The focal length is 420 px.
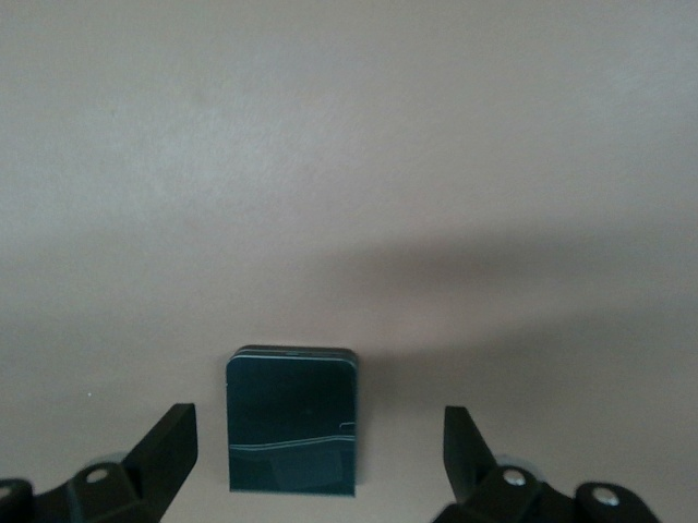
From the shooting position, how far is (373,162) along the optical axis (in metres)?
0.226

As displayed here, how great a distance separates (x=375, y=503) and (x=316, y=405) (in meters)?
0.077

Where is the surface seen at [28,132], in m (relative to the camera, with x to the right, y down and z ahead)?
(-0.178, -0.072, 0.231)

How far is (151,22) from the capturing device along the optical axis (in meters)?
0.221

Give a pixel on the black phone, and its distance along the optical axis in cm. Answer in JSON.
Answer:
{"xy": [291, 420], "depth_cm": 22.9}

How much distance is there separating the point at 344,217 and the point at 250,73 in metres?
0.091

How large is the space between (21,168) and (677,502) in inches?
16.43

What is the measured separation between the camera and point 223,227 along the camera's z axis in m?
0.233

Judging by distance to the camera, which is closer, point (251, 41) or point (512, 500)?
point (512, 500)

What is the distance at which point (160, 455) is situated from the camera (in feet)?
0.399

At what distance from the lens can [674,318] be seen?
0.749ft

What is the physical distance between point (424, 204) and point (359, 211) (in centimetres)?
3.5

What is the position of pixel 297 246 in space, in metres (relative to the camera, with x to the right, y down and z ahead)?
(-0.030, -0.009, 0.233)

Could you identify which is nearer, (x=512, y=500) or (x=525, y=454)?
(x=512, y=500)

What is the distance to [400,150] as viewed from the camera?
8.83 inches

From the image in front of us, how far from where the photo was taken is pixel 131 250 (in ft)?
0.775

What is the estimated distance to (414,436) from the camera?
243 millimetres

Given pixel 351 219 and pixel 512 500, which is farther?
pixel 351 219
